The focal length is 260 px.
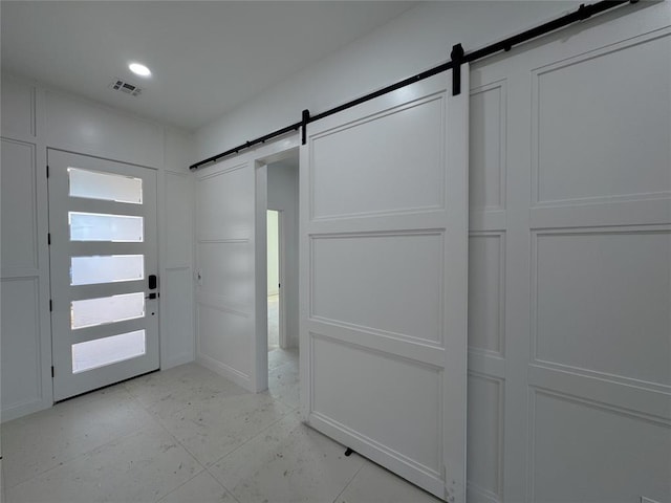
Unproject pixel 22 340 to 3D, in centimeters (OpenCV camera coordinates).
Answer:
(-273, 77, 223)

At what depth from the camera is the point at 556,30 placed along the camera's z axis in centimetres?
120

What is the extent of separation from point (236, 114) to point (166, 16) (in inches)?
42.9

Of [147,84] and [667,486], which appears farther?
[147,84]

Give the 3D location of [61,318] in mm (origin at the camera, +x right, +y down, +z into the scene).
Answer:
(-2601, 632, 2424)

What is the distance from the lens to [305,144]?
2053 mm

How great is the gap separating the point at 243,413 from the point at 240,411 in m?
0.05

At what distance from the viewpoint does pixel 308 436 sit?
78.7 inches

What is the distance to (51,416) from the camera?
223 centimetres

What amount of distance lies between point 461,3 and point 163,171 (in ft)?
10.6

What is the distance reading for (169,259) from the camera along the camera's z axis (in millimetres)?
3102

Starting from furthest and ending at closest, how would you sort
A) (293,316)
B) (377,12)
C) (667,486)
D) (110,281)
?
(293,316), (110,281), (377,12), (667,486)

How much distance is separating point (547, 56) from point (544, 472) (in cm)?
203

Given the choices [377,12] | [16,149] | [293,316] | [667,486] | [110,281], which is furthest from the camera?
[293,316]

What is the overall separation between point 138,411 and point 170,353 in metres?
0.87

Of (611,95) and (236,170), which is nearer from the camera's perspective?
(611,95)

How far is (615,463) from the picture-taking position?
1.13m

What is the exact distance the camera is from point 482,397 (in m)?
1.42

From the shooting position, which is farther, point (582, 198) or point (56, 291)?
point (56, 291)

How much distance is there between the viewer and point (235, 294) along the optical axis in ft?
9.16

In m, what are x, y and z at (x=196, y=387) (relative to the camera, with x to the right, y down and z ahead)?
(-1.47, 1.44, 2.71)

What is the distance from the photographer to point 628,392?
109 cm

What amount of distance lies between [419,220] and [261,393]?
2325 mm
